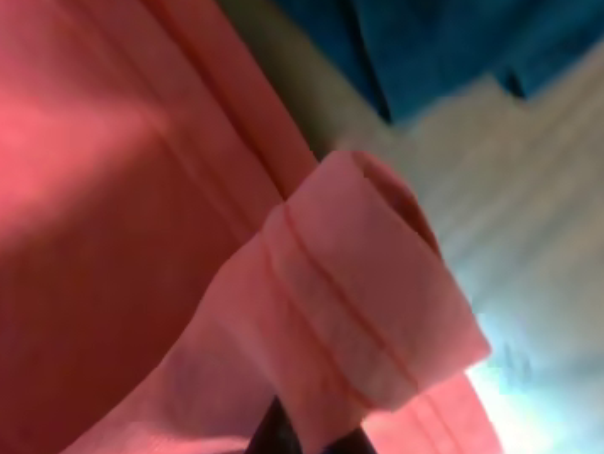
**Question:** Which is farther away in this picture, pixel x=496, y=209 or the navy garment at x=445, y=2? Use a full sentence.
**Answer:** Ranking pixel x=496, y=209 and the navy garment at x=445, y=2 by depth, the farther comes out as pixel x=496, y=209.

